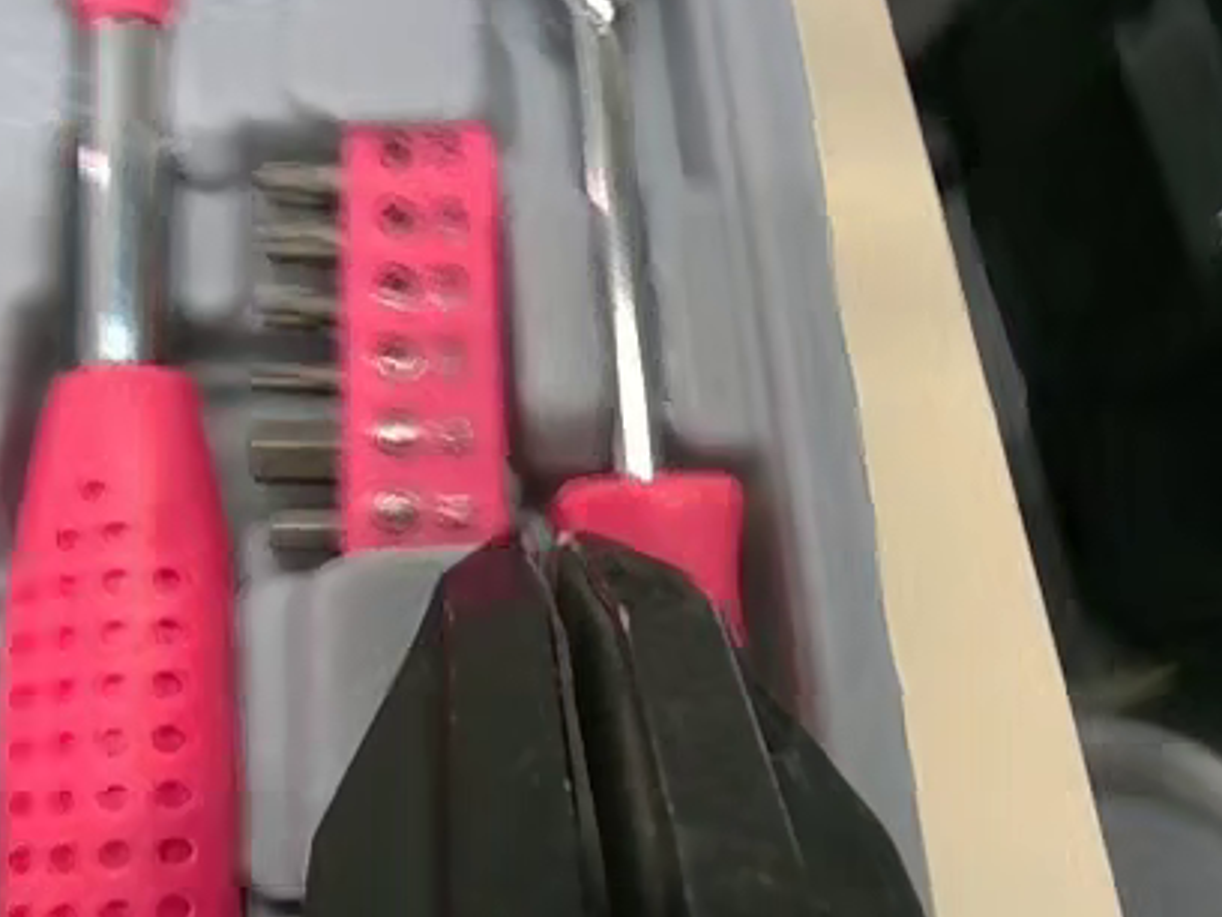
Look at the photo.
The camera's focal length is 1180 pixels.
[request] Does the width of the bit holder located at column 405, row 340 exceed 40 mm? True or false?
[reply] false
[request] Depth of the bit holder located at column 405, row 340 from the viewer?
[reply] 12 cm from the camera.
